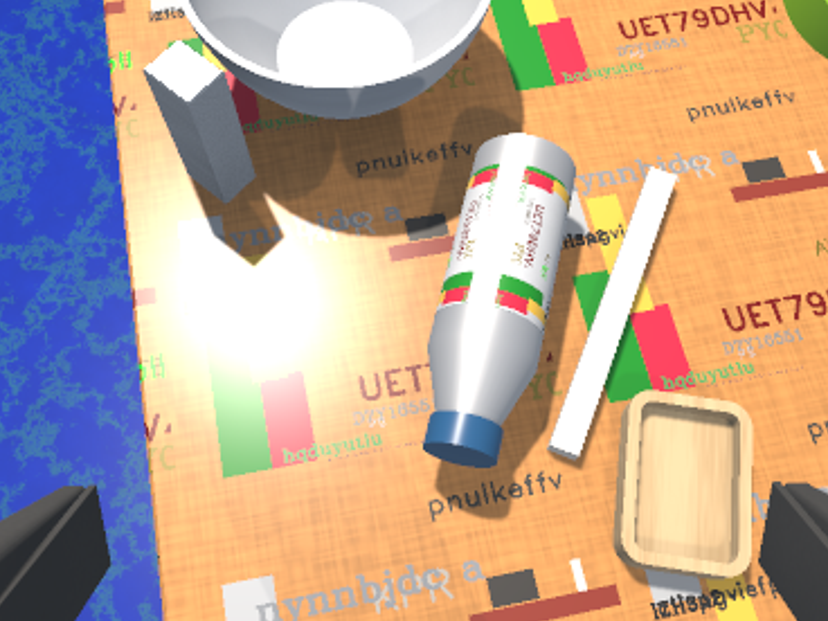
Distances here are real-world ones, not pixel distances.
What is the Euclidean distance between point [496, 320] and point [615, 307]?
73 mm

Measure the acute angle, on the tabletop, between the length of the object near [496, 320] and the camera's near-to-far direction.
11 deg

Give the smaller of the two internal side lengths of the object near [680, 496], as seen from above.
41 mm

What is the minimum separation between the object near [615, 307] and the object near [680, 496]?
12 mm

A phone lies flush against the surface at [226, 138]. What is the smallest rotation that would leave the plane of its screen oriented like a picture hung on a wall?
0 deg

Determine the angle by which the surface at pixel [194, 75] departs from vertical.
89 deg

